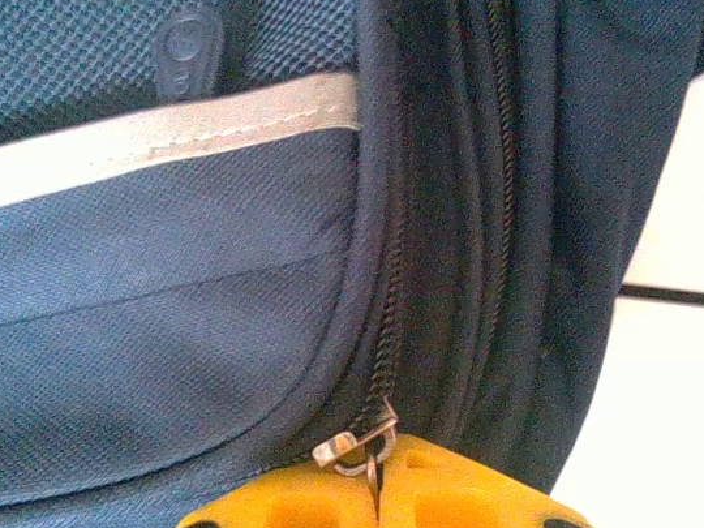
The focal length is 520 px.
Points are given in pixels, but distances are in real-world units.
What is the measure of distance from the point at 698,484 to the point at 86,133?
0.160m

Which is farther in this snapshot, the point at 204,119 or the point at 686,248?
the point at 686,248

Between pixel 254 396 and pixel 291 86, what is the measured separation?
4.6cm

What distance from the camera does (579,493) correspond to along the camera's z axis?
139 mm

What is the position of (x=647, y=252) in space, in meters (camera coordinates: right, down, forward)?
(0.079, -0.003, 0.136)

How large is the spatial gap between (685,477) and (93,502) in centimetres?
14.0

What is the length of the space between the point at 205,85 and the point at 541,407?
9.6 centimetres

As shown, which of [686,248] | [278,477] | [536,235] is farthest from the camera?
[686,248]

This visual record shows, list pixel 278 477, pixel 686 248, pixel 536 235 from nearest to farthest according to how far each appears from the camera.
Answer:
1. pixel 278 477
2. pixel 536 235
3. pixel 686 248

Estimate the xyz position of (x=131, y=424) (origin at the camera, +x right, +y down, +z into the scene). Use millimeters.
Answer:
(-34, 25, 79)

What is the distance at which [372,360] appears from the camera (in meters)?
0.080

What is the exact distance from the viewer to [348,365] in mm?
79

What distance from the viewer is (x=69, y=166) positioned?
7.6cm

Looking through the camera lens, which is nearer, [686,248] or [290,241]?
[290,241]

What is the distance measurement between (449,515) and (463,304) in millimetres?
40

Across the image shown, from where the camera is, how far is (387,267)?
81 mm

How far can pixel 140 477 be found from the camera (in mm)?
79

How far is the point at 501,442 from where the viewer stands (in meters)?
0.109

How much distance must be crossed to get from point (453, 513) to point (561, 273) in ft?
0.213

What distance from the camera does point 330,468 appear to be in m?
0.076

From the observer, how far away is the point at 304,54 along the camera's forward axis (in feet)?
0.248

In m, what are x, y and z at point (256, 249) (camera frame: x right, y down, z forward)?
(-0.014, -0.002, 0.078)
